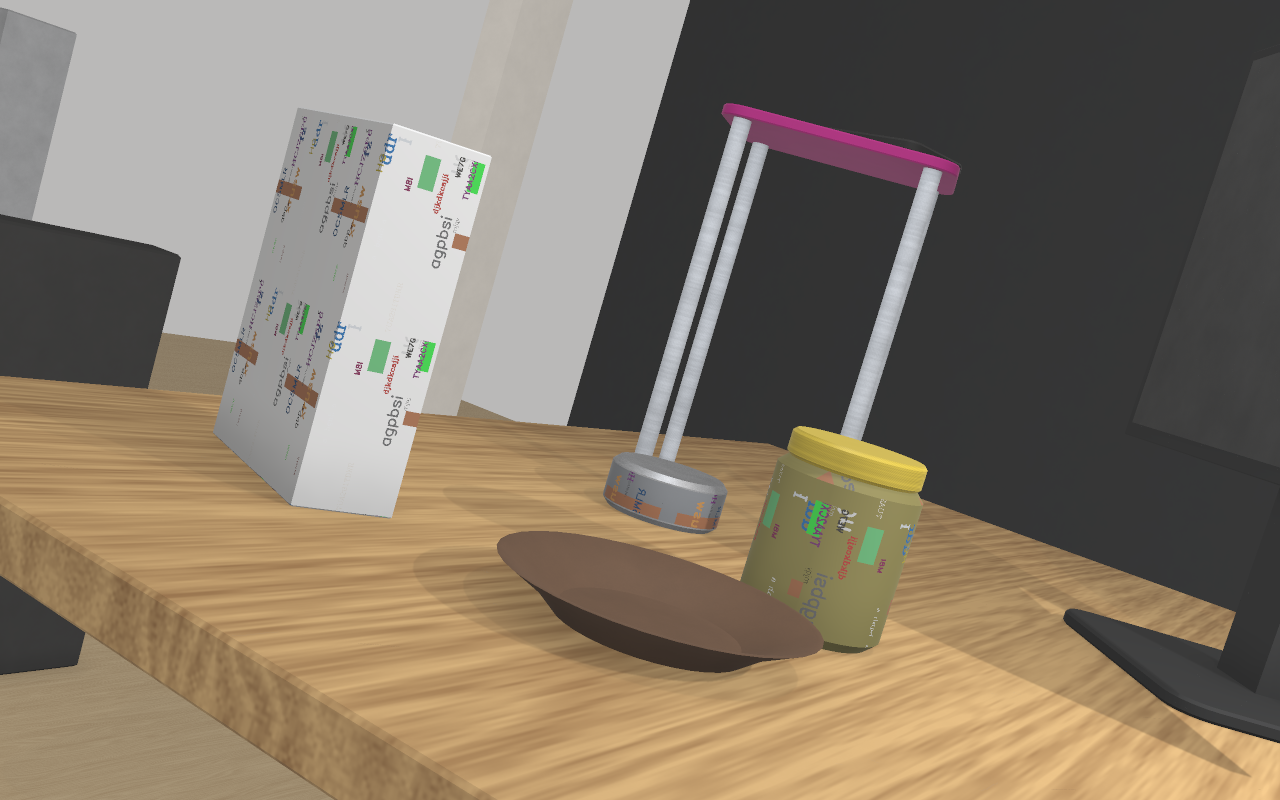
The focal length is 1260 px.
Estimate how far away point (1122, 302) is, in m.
3.551
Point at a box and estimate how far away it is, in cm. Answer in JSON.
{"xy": [348, 309], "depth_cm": 63.0}
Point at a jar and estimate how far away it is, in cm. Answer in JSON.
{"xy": [836, 534], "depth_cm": 65.5}
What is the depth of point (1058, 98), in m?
3.873
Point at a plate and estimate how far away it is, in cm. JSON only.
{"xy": [657, 603], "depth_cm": 64.4}
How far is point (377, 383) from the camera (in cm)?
64.8
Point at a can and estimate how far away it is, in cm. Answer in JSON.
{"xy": [664, 493], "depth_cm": 86.0}
